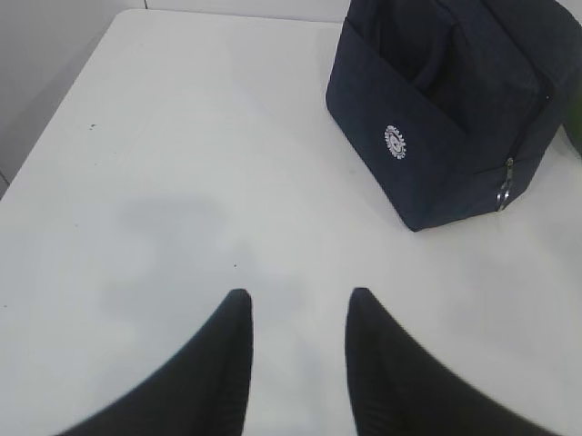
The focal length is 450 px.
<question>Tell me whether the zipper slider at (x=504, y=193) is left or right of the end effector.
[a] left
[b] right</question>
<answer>b</answer>
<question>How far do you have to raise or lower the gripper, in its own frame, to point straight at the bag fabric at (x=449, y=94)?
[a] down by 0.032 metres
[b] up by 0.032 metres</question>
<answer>b</answer>
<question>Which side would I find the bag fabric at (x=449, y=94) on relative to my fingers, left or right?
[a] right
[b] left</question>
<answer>a</answer>
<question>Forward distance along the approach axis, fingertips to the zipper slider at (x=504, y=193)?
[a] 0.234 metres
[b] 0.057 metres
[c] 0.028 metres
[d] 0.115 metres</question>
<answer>a</answer>
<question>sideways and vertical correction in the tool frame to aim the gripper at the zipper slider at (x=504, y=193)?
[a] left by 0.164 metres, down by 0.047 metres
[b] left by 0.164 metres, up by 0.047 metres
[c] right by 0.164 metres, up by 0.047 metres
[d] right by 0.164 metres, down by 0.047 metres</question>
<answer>d</answer>
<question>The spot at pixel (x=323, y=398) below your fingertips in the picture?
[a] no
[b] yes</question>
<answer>b</answer>
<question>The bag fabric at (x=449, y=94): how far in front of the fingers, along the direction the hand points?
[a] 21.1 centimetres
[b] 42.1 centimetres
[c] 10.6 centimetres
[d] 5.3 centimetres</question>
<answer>a</answer>
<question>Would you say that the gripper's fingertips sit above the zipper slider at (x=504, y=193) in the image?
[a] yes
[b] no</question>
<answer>b</answer>
